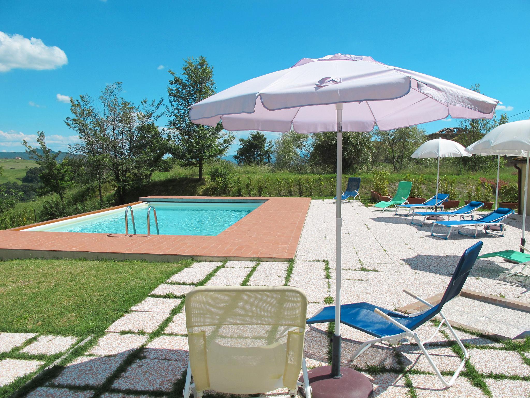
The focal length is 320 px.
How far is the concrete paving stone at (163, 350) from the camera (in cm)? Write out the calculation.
Opposite edges: (143, 351), (188, 353)
Physical span ≈ 35.3 cm
Span in the image = √((188 - 143)² + (353 - 351)²) = 45 px
Depth = focal length · physical span / span in the image = 320 · 35.3 / 45 = 251.0 cm
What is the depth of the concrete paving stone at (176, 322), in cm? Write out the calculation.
Opposite edges: (163, 331), (187, 331)
Physical span ≈ 21.6 cm
Span in the image = 187 - 163 = 24 px
Depth = focal length · physical span / span in the image = 320 · 21.6 / 24 = 288.0 cm
